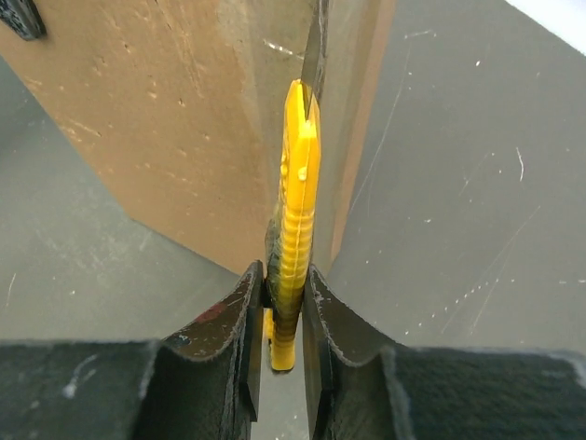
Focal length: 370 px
Input: From the camera, how far is point column 359, row 353 (metres)?
Output: 0.075 m.
Input: depth from camera for point column 7, row 174
Measure in metres.
Output: 0.336 m.
Input: I'd like the distance from the camera to point column 480, row 303. Measure in metres.
Output: 0.340 m.
Input: Looking from the camera, how much further away is point column 253, row 20 than point column 518, row 405 (metres)?
Output: 0.069 m.
Input: Who is nearer to the camera, point column 474, row 346 or point column 228, row 120?
Output: Point column 228, row 120.
Input: How far apart are point column 7, row 174 and point column 480, row 303 in real space, point to point (metres)?
Output: 0.457 m.
